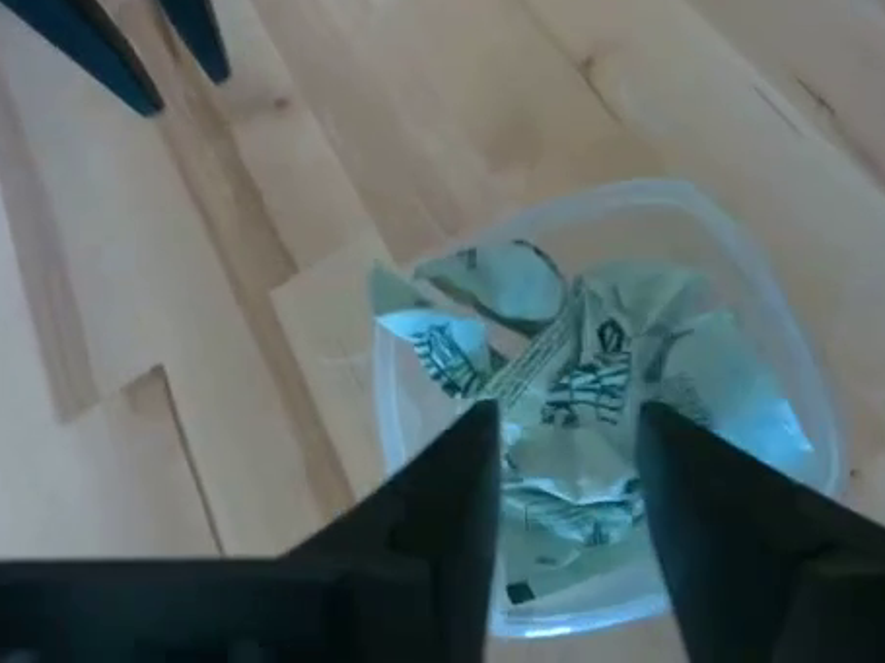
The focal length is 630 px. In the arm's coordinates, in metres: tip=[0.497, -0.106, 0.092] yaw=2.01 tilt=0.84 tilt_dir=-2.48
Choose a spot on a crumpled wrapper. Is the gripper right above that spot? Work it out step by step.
Crumpled wrapper: pixel (565, 360)
Going straight down, the gripper lands at: (591, 462)
Error right in the image ≈ -0.005 m
Error up in the image ≈ 0.021 m
Image right, in the arm's axes = (cos(yaw), sin(yaw)) = (cos(2.01), sin(2.01)) = (-0.425, 0.905)
Image up, in the arm's axes = (-sin(yaw), cos(yaw)) = (-0.905, -0.425)
Move = error right × image right + error up × image up = -0.005 × (-0.425, 0.905) + 0.021 × (-0.905, -0.425) = (-0.017, -0.013) m
New position = tip + move = (0.497, -0.106) + (-0.017, -0.013) = (0.480, -0.119) m
Length of the move = √((-0.017)² + (-0.013)²) = 0.021 m
Lined up (within 0.02 m)? 0.021 ≥ 0.02, so no
